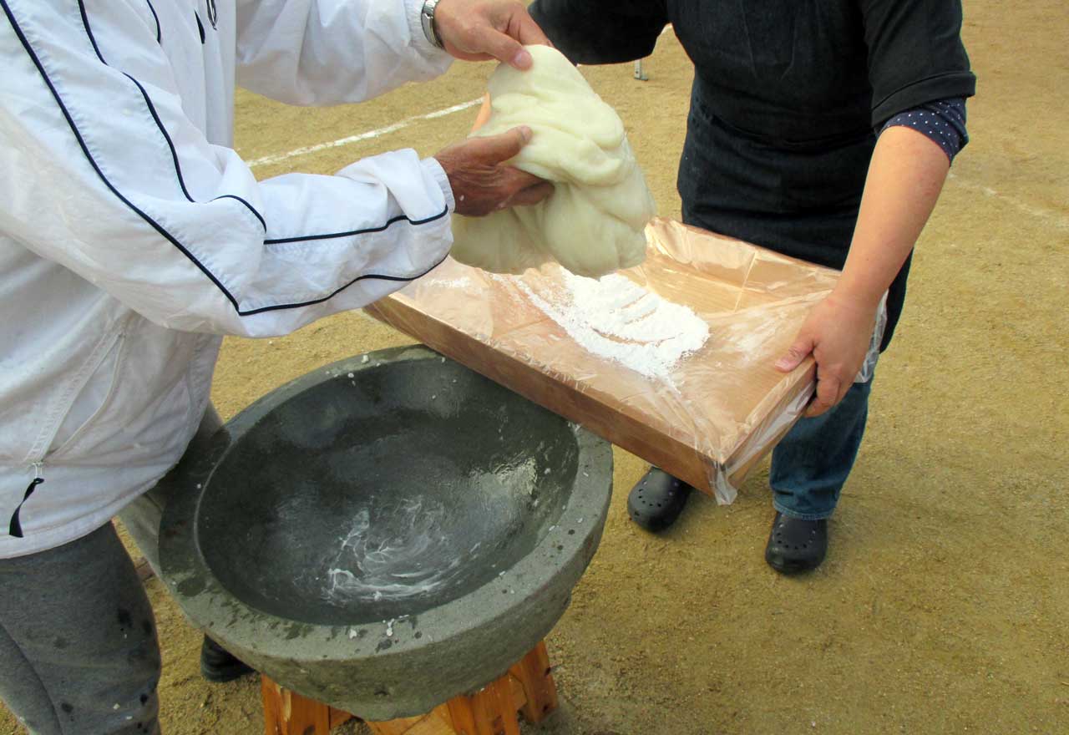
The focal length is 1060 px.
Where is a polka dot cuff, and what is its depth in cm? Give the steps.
Position in the image: (938, 124)
Opposite edges: (895, 115), (968, 134)
Apparent size = sqrt((968 - 895)**2 + (134 - 115)**2) = 75 px
Actual size ~ 8.5 cm
Depth = focal length * actual size / apparent size = 1060 * 8.5 / 75 = 120.1 cm
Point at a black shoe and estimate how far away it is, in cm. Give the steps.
Position in the image: (657, 500)
Opposite edges: (635, 521), (681, 479)
Apparent size = sqrt((681 - 635)**2 + (521 - 479)**2) = 62 px
Actual size ~ 11.0 cm
Depth = focal length * actual size / apparent size = 1060 * 11.0 / 62 = 188.1 cm
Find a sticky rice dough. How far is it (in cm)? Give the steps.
Position in the image: (575, 170)
Opposite edges: (550, 48), (569, 271)
Apparent size = sqrt((569 - 550)**2 + (271 - 48)**2) = 224 px
Actual size ~ 25.9 cm
Depth = focal length * actual size / apparent size = 1060 * 25.9 / 224 = 122.6 cm
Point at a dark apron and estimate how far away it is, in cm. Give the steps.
Position in the image: (778, 191)
Opposite edges: (686, 140), (909, 264)
Apparent size = sqrt((909 - 686)**2 + (264 - 140)**2) = 255 px
Actual size ~ 37.6 cm
Depth = focal length * actual size / apparent size = 1060 * 37.6 / 255 = 156.3 cm
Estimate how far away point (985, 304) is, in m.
2.365
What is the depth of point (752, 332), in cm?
137.8
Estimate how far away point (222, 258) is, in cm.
94.7
